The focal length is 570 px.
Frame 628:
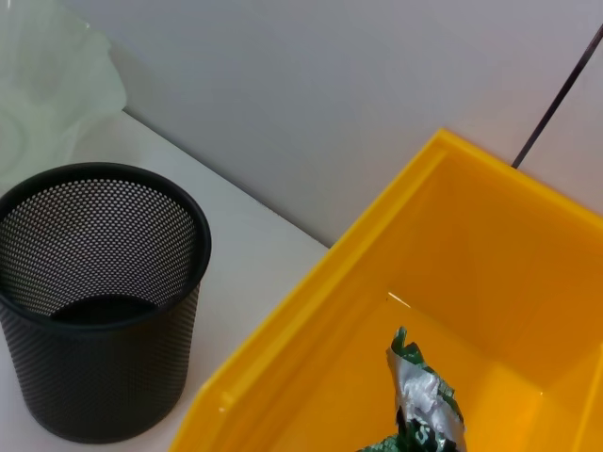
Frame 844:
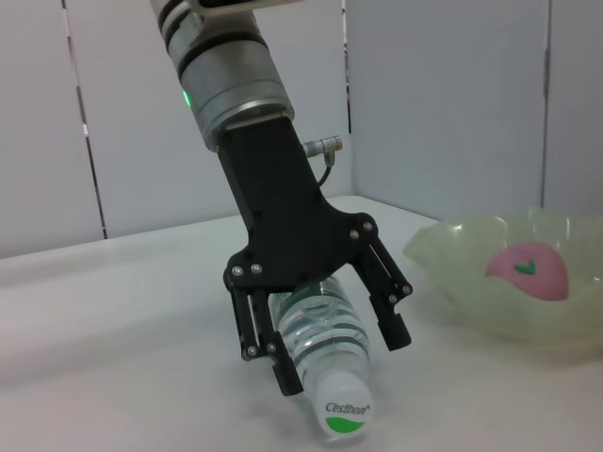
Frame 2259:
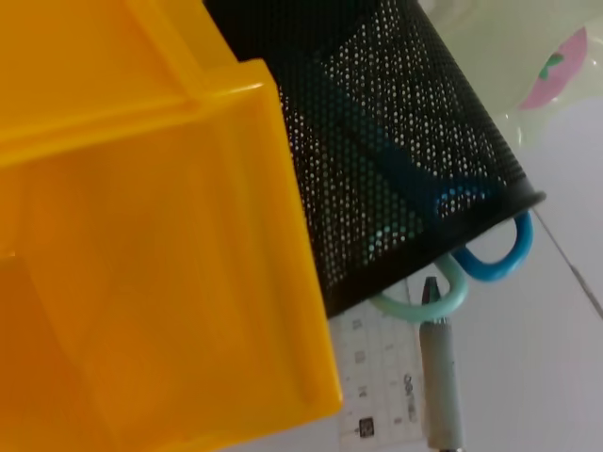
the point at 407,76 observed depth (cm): 17.1
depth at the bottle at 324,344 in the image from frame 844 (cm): 34.6
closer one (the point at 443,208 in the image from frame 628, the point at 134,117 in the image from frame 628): point at 443,208 in the image from frame 628
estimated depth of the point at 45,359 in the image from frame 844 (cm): 45.9
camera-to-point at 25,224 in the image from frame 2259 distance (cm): 23.8
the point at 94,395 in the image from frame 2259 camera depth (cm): 25.5
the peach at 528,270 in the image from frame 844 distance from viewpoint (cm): 46.1
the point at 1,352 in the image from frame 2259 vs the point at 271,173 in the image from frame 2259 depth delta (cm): 14.4
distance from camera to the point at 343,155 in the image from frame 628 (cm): 33.6
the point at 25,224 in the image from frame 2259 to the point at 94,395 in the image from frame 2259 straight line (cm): 8.1
